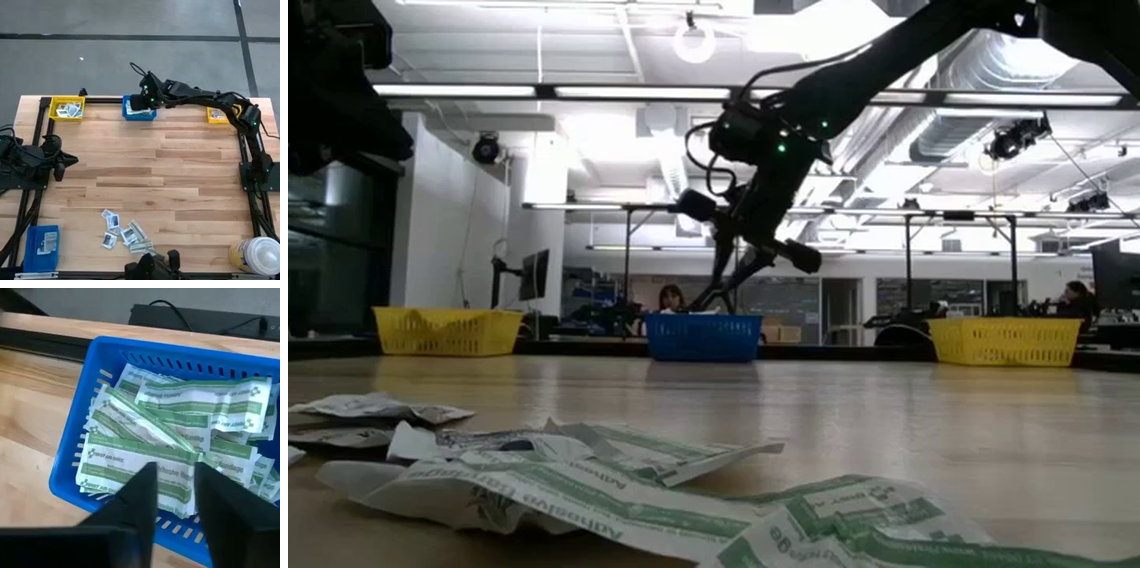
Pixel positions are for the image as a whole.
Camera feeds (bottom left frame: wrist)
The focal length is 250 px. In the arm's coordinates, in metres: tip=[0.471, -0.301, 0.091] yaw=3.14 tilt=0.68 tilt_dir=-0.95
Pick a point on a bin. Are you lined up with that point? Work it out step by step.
Bin: at (213, 370)
Where the gripper would land, going straight down: (218, 472)
Error right in the picture ≈ 0.009 m
Error up in the picture ≈ 0.062 m
Picture right, in the arm's axes = (cos(yaw), sin(yaw)) = (cos(3.14), sin(3.14)) = (-1.000, 0.002)
Picture up, in the arm's axes = (-sin(yaw), cos(yaw)) = (-0.002, -1.000)
Move = error right · picture right + error up · picture up = 0.009 · (-1.000, 0.002) + 0.062 · (-0.002, -1.000) = (-0.009, -0.062) m
Target = tip + move = (0.471, -0.301) + (-0.009, -0.062) = (0.462, -0.363) m
Distance to move = √((-0.009)² + (-0.062)²) = 0.063 m
Lined up (within 0.02 m)? 0.063 ≥ 0.02, so no
